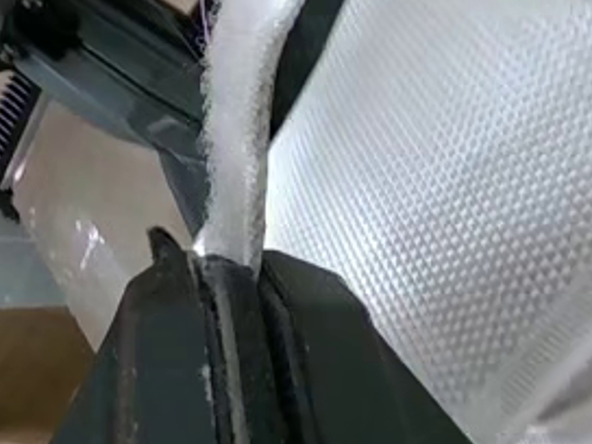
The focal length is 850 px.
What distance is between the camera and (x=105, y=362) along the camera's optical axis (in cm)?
6.9

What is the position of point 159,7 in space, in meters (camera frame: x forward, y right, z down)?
(0.191, -0.032, -0.050)

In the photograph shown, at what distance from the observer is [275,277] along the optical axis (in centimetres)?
8.2

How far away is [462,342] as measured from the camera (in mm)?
115

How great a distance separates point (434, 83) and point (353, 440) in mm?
85

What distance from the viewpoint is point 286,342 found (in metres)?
0.072

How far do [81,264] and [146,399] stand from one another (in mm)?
219

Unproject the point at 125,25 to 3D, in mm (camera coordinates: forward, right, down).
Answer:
(187, -39, -45)

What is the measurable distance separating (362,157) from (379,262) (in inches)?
0.83

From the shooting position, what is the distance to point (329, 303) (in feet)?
0.254

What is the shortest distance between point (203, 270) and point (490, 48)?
6.8 centimetres

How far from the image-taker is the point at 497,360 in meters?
0.114

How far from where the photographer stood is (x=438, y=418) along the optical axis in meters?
0.071

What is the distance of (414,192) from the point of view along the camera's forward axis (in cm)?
13.3

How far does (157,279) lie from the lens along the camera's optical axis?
80 millimetres

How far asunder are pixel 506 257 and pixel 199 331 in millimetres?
58

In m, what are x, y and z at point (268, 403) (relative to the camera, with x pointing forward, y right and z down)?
(0.067, -0.002, 0.014)
